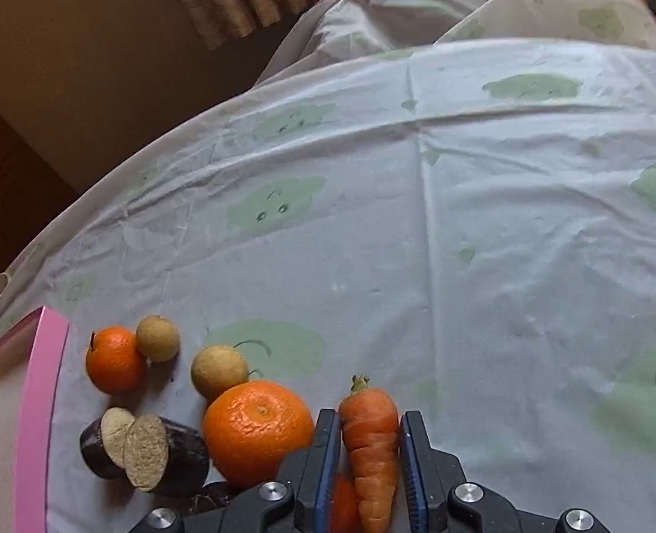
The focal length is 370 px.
> From where this photo was taken, how far away is the spot at (89, 195) (centimetres)?
35.5 centimeters
> What's the distance from my viewpoint to the tangerine at (258, 431) (centimetres)?
10.7 centimeters
> Hey, which is nearer the camera, the carrot at (374, 452) or the spot at (218, 352)?
the carrot at (374, 452)
> What distance separates the spot at (406, 513) from the camera (centimetres)?
10.0 centimeters
> Compare the depth of the spot at (463, 153) and the spot at (509, 41); which is closer to the camera?
the spot at (463, 153)
> Determine whether the spot at (127, 511) is located at a distance greater than 8 centimeters from the camera.
yes
> what is distance between the tangerine at (258, 431) and the carrot at (374, 452)
(Unit: centimetres)
3.7 centimeters
> What's the straight distance from the spot at (89, 195) over to the spot at (406, 513) (centimetres)?
43.0 centimeters
